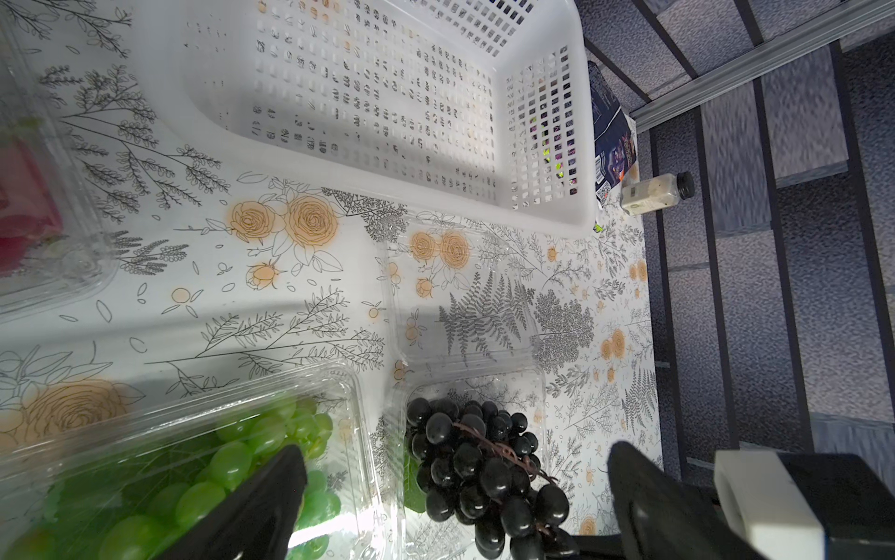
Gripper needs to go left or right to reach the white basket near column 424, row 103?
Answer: Easy: left.
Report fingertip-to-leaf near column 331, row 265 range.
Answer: Roughly 8.1 inches.
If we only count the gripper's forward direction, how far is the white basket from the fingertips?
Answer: Still 12.1 inches.
